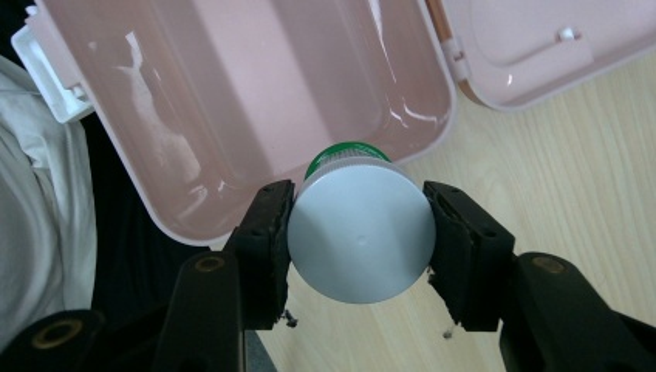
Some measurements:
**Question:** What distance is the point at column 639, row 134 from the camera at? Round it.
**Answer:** Estimated at 30 cm.

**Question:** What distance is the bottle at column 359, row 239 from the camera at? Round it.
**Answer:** Estimated at 8 cm.

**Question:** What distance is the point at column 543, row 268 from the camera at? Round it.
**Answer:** Estimated at 6 cm.

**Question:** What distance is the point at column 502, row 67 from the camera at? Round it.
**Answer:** Estimated at 18 cm.

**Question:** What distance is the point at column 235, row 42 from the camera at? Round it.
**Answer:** Estimated at 27 cm.

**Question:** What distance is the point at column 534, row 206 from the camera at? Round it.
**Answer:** Estimated at 30 cm.

